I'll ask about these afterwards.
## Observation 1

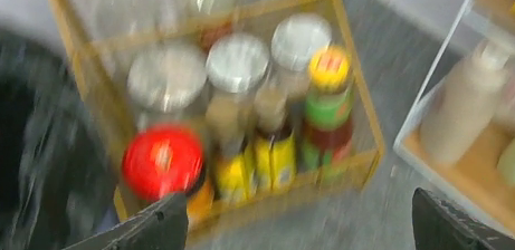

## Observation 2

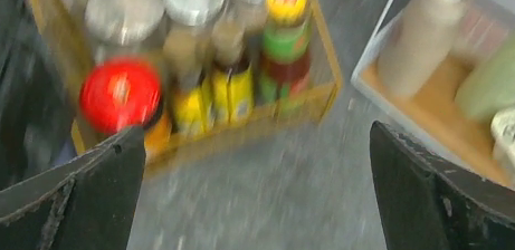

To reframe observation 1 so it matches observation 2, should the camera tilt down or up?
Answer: down
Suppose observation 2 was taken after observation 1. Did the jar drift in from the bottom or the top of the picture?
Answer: the bottom
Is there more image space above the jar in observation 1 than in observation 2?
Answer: yes
